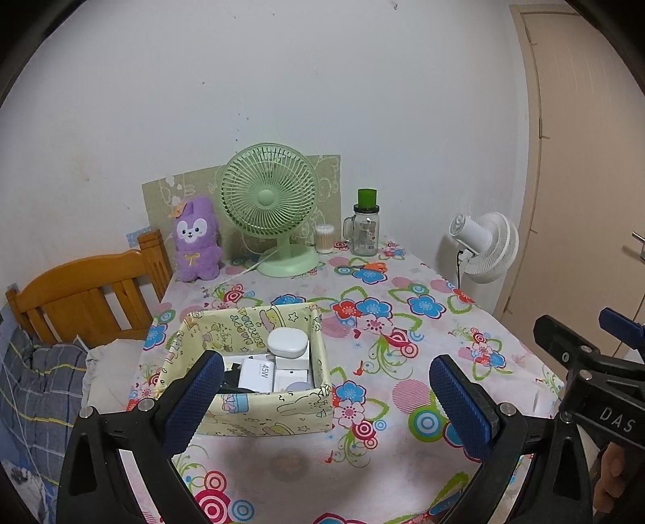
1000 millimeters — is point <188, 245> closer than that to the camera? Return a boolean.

True

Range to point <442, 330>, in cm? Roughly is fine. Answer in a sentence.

Measured from the camera, point <442, 330> is 42 centimeters away.

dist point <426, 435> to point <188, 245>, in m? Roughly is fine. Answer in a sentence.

The direct distance between point <426, 435> and point <188, 245> works out to 0.64 meters.

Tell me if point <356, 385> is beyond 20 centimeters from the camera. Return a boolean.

True

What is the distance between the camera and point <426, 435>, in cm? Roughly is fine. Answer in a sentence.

From where the picture was taken, point <426, 435> is about 25 centimeters away.

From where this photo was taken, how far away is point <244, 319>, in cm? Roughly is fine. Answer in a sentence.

The estimated depth of point <244, 319> from the camera is 34 centimeters.

